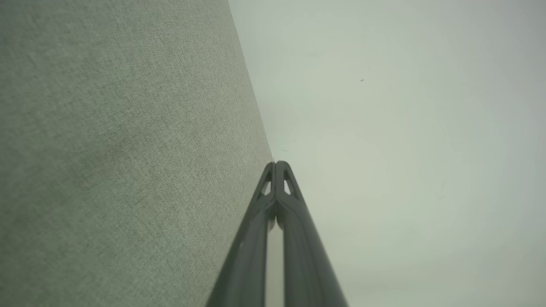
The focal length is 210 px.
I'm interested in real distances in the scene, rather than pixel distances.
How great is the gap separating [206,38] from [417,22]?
0.446 metres

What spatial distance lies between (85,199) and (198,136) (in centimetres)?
11.7

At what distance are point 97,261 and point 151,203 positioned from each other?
4.8 cm

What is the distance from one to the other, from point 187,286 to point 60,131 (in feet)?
0.506

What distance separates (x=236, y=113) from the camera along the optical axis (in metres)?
0.328

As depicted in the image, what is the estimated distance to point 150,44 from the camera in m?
0.169

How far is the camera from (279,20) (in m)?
0.490

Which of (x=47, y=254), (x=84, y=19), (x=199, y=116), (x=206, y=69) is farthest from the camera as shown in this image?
(x=206, y=69)

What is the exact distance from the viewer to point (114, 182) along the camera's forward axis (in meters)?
0.131

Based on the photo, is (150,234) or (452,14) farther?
(452,14)

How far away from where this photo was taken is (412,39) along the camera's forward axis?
1.441 ft

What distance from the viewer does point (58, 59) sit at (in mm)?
106

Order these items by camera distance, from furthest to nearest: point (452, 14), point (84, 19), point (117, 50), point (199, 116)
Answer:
point (452, 14) > point (199, 116) > point (117, 50) > point (84, 19)

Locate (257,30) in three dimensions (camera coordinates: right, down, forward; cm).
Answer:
(-4.2, -33.0, 50.4)

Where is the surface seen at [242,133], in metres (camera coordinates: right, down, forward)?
(-0.052, -0.048, 0.340)

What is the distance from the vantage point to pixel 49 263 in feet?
0.318

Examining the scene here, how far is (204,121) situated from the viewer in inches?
9.11

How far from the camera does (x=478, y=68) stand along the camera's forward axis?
432 mm

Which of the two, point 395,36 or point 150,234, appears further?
point 395,36

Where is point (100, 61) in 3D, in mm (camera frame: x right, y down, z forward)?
(-113, -66, 127)

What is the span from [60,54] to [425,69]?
599 mm

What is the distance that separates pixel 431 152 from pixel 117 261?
0.667 meters

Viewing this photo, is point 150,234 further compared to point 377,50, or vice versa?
point 377,50
